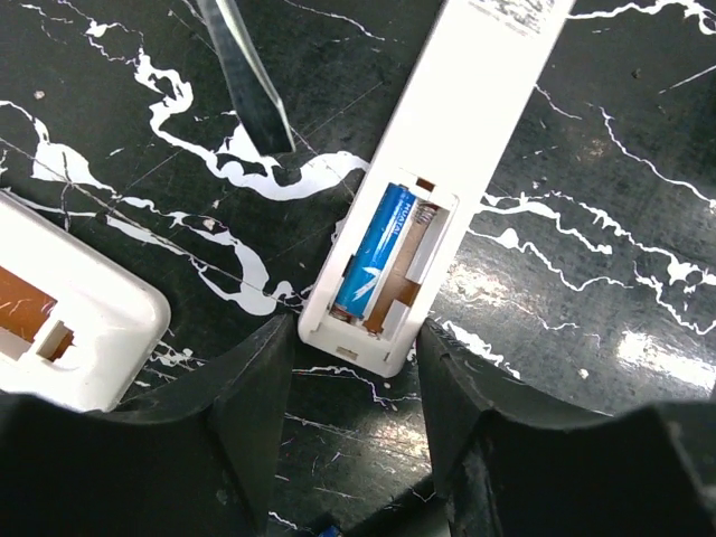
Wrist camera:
Q1. my fingertips and the blue battery at (388, 220): how far apart? Reply in plain English.
A1. Around 39 mm, I'd say.

